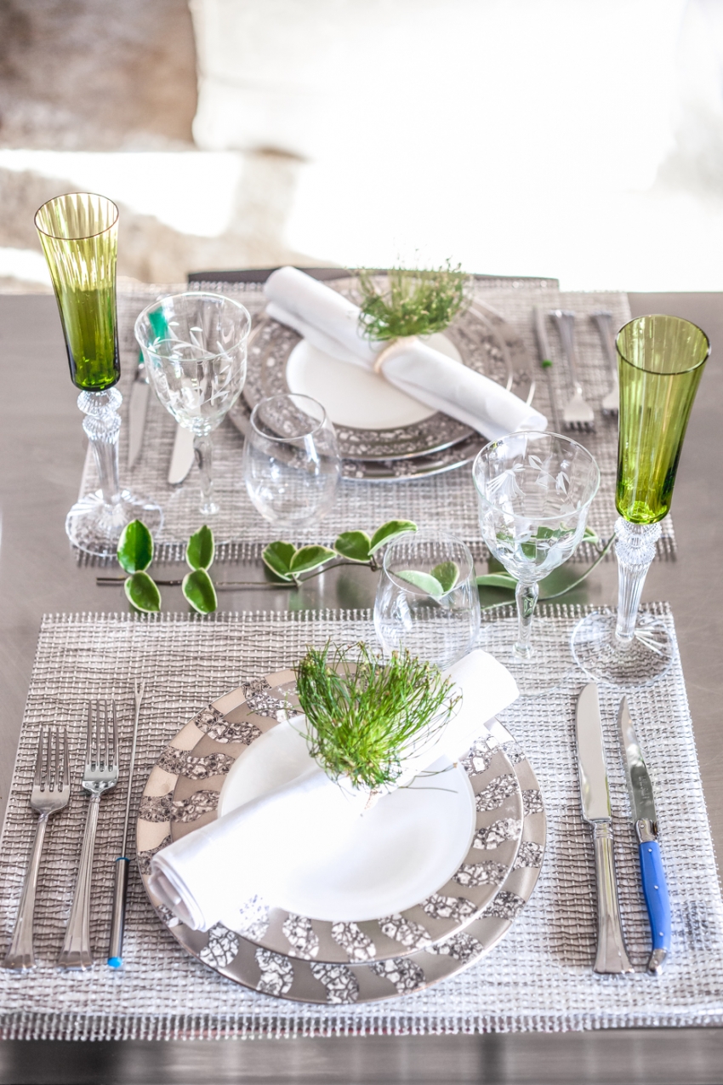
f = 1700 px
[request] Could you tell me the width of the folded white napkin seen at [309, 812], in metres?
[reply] 0.053
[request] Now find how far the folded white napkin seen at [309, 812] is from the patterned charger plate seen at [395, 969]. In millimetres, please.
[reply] 125
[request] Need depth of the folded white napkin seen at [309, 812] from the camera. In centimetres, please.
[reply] 121.2
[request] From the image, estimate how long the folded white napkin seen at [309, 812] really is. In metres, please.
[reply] 0.292
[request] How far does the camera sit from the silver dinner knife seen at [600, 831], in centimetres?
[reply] 126.8
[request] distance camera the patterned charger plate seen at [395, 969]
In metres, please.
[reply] 1.170
